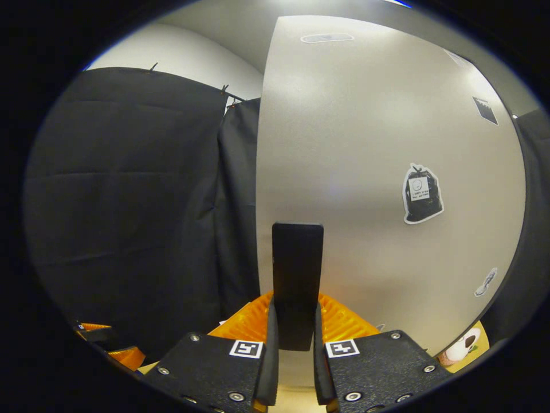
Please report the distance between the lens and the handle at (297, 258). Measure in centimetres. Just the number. 11.7
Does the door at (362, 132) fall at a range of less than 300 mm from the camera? Yes
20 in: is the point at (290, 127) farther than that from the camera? No
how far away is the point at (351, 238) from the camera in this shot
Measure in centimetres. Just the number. 16.4
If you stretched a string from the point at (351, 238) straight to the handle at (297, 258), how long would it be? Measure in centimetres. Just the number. 7.6
